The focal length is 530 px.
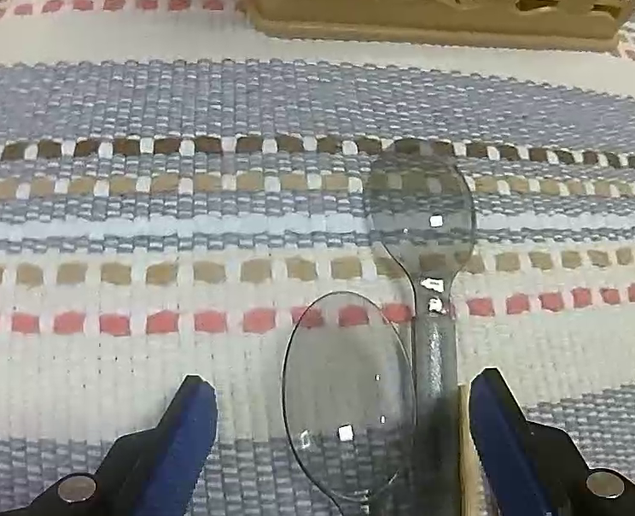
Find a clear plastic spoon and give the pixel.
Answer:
[347, 406]

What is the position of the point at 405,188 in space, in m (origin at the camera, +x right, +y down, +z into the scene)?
(0.028, -0.022, 0.164)

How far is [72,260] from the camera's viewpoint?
13.7cm

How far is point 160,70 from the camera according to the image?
0.554 ft

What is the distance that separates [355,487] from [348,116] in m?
0.117

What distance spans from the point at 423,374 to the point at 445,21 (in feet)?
0.449

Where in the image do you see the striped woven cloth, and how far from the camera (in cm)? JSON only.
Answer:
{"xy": [49, 201], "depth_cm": 14.3}

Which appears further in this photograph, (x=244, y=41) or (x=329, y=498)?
(x=244, y=41)

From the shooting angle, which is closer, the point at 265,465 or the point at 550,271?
the point at 265,465

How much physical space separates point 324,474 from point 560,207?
12.2 centimetres

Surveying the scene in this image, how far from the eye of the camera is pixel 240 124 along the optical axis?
16.4cm

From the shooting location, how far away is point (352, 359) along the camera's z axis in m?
0.139

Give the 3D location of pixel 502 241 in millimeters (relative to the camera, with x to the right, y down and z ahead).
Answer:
(60, -5, 162)

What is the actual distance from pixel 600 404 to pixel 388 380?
7.1 centimetres

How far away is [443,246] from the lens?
158 mm

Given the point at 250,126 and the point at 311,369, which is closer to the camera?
the point at 311,369

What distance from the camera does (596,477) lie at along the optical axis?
7.1 centimetres

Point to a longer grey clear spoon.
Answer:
[424,218]

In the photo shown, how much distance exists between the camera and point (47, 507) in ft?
0.219

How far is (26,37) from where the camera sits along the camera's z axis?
6.54 inches
